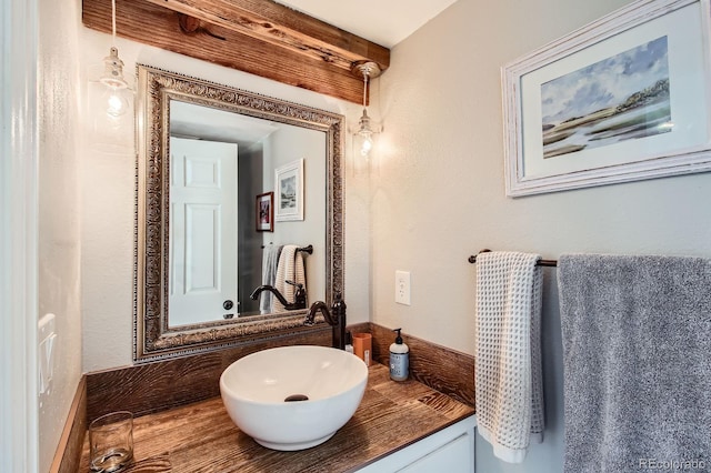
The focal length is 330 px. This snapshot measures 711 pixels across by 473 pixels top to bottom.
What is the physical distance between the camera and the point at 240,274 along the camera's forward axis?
1.16 meters

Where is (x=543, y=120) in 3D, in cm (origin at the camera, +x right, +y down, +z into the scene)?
(51, -31, 90)

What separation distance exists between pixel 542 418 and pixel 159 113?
4.50ft

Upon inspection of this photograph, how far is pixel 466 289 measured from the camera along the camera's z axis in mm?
1083

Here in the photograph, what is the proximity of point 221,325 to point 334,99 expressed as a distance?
975 mm

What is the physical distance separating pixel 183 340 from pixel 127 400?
21 cm

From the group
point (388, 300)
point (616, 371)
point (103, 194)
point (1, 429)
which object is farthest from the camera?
point (388, 300)

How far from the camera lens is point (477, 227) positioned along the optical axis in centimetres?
106

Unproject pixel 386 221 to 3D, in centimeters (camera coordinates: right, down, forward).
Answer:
(13, -6, 141)

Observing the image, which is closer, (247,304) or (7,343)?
(7,343)

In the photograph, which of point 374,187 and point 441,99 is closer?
point 441,99

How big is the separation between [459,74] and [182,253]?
3.50 feet

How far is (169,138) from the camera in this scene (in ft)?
3.37

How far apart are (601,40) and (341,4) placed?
78cm

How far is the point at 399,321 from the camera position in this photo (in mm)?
1334

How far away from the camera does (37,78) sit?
44 cm

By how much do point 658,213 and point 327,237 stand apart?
100cm

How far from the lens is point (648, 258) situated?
2.20ft

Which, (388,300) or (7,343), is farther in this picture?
(388,300)

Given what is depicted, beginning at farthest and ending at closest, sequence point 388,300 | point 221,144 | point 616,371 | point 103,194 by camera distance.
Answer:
point 388,300 → point 221,144 → point 103,194 → point 616,371

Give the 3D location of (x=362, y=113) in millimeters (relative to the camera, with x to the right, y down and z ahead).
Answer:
(31, -529, 1442)

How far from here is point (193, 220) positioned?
3.51ft

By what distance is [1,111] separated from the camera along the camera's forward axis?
1.17ft
